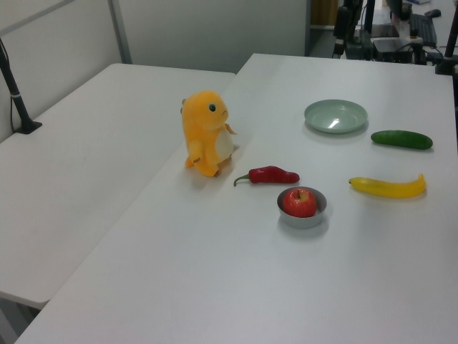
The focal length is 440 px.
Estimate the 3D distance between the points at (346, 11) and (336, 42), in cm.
7.4
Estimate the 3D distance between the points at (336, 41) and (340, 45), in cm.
1.3
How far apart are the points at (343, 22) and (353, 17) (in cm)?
4.3
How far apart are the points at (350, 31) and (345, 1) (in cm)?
11.9
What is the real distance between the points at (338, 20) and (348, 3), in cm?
4.4
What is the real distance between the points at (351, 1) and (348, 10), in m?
0.030
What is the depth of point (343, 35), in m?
0.923
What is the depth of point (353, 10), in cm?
93.4
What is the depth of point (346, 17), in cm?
90.4
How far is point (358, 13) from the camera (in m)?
0.969
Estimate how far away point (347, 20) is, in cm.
90.6
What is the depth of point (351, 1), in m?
0.914
